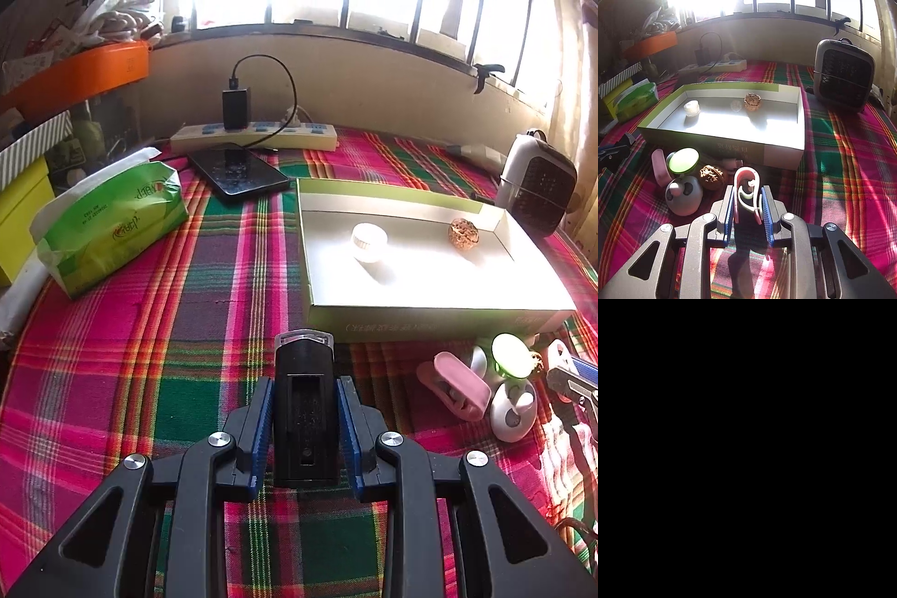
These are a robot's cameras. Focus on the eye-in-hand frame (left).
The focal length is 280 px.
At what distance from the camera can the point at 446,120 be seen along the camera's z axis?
0.464 meters

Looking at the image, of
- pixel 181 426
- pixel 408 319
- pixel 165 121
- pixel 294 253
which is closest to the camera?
pixel 181 426

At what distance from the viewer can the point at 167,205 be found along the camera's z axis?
0.207m

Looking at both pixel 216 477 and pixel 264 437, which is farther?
pixel 264 437

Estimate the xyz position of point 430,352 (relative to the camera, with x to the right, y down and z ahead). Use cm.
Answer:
(8.5, 3.4, 16.8)

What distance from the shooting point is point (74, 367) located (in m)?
0.143

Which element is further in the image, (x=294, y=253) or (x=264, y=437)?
(x=294, y=253)

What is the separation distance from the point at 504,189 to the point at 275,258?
0.310 m

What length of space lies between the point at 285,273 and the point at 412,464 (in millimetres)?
161

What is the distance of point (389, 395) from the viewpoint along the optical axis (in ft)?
0.490

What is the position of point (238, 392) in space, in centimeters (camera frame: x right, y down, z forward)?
(-3.3, 5.1, 14.7)

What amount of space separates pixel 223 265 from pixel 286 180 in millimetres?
133

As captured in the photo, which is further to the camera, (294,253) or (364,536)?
(294,253)

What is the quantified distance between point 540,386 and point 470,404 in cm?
8.9

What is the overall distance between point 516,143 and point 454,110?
0.305 metres

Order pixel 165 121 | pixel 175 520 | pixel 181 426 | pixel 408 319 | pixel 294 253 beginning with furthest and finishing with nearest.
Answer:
pixel 165 121 > pixel 294 253 > pixel 408 319 > pixel 181 426 > pixel 175 520

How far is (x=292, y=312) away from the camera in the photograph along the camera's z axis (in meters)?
0.184

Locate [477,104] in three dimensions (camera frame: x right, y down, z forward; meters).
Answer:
(0.389, -0.436, 0.422)

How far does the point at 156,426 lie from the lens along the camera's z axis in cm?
12.9

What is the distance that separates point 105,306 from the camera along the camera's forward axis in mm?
177

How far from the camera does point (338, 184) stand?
238mm

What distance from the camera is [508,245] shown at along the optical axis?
0.250 metres

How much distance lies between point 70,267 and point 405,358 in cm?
24.6
